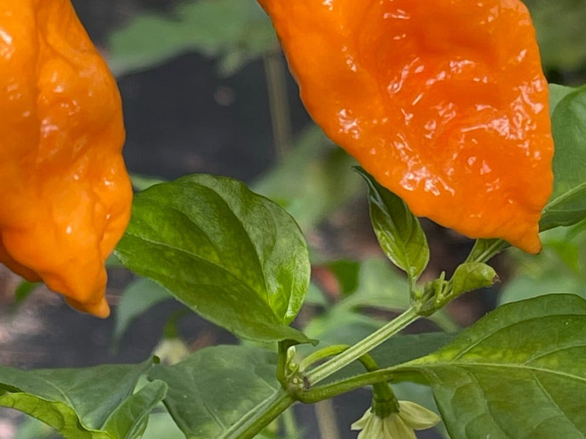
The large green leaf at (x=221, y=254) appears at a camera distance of 9.3 inches.
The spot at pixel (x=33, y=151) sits 8.3 inches from the camera.
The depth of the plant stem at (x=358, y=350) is 9.1 inches.
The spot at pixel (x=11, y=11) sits 8.1 inches from the camera.
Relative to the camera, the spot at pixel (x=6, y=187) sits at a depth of 8.2 inches.
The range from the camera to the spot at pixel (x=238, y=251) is 9.3 inches.
